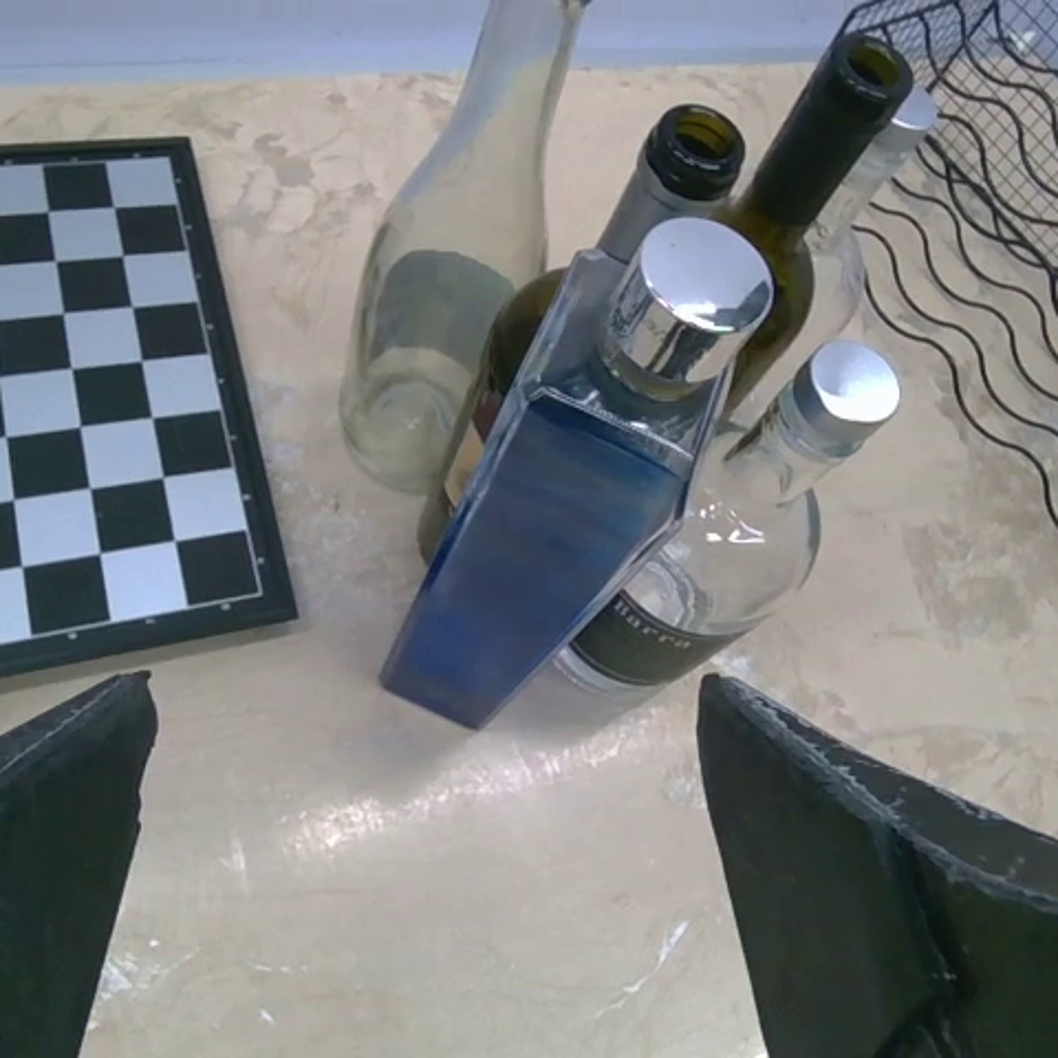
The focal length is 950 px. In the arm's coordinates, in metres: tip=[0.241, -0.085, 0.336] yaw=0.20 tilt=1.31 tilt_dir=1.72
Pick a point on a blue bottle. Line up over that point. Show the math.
Blue bottle: at (567, 512)
Going straight down, the gripper lands at: (311, 904)
Error right in the picture ≈ 0.054 m
Error up in the picture ≈ 0.086 m
Picture right, in the arm's axes = (cos(yaw), sin(yaw)) = (cos(0.20), sin(0.20)) = (0.980, 0.199)
Picture up, in the arm's axes = (-sin(yaw), cos(yaw)) = (-0.199, 0.980)
Move = error right × picture right + error up × picture up = 0.054 × (0.980, 0.199) + 0.086 × (-0.199, 0.980) = (0.036, 0.095) m
Goal = tip + move = (0.241, -0.085) + (0.036, 0.095) = (0.277, 0.010) m
Length of the move = √(0.036² + 0.095²) = 0.102 m
Lined up to begin with (within 0.02 m)? 0.102 ≥ 0.02, so no
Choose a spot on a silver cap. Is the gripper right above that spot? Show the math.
Silver cap: at (691, 303)
Going straight down, the gripper lands at: (311, 904)
Error right in the picture ≈ 0.061 m
Error up in the picture ≈ 0.101 m
Picture right, in the arm's axes = (cos(yaw), sin(yaw)) = (cos(0.20), sin(0.20)) = (0.980, 0.199)
Picture up, in the arm's axes = (-sin(yaw), cos(yaw)) = (-0.199, 0.980)
Move = error right × picture right + error up × picture up = 0.061 × (0.980, 0.199) + 0.101 × (-0.199, 0.980) = (0.040, 0.111) m
Goal = tip + move = (0.241, -0.085) + (0.040, 0.111) = (0.281, 0.026) m
Length of the move = √(0.040² + 0.111²) = 0.118 m
Lined up (within 0.02 m)? 0.118 ≥ 0.02, so no
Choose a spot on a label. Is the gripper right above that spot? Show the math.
Label: at (627, 644)
Going straight down, the gripper lands at: (311, 904)
Error right in the picture ≈ 0.130 m
Error up in the picture ≈ 0.107 m
Picture right, in the arm's axes = (cos(yaw), sin(yaw)) = (cos(0.20), sin(0.20)) = (0.980, 0.199)
Picture up, in the arm's axes = (-sin(yaw), cos(yaw)) = (-0.199, 0.980)
Move = error right × picture right + error up × picture up = 0.130 × (0.980, 0.199) + 0.107 × (-0.199, 0.980) = (0.106, 0.131) m
Goal = tip + move = (0.241, -0.085) + (0.106, 0.131) = (0.347, 0.046) m
Length of the move = √(0.106² + 0.131²) = 0.169 m
Lined up (within 0.02 m)? 0.169 ≥ 0.02, so no
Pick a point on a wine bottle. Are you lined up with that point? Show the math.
Wine bottle: at (691, 155)
Going straight down, the gripper lands at: (311, 904)
Error right in the picture ≈ 0.077 m
Error up in the picture ≈ 0.172 m
Picture right, in the arm's axes = (cos(yaw), sin(yaw)) = (cos(0.20), sin(0.20)) = (0.980, 0.199)
Picture up, in the arm's axes = (-sin(yaw), cos(yaw)) = (-0.199, 0.980)
Move = error right × picture right + error up × picture up = 0.077 × (0.980, 0.199) + 0.172 × (-0.199, 0.980) = (0.041, 0.184) m
Goal = tip + move = (0.241, -0.085) + (0.041, 0.184) = (0.282, 0.099) m
Length of the move = √(0.041² + 0.184²) = 0.189 m
Lined up (within 0.02 m)? 0.189 ≥ 0.02, so no
